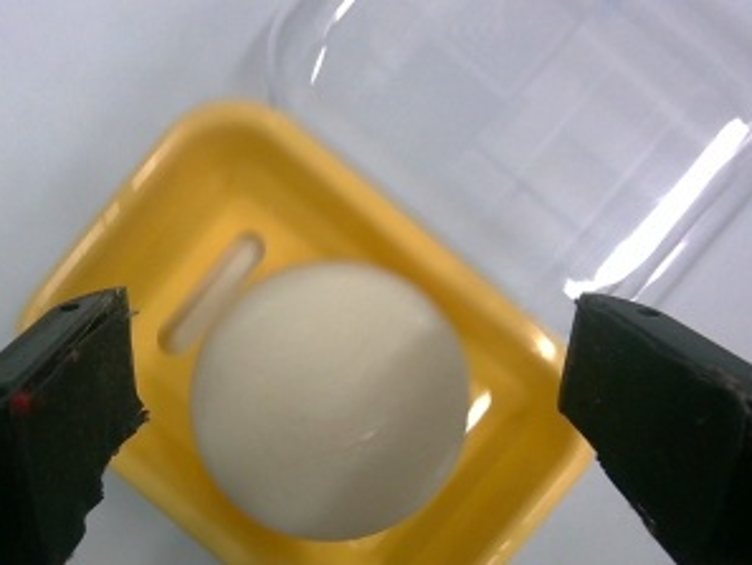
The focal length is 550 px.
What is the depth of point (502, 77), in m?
0.16
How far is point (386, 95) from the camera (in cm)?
16.4
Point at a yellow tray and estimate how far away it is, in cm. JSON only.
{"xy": [236, 178], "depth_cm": 14.9}
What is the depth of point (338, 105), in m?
0.17
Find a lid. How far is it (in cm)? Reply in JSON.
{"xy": [568, 127], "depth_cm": 16.2}
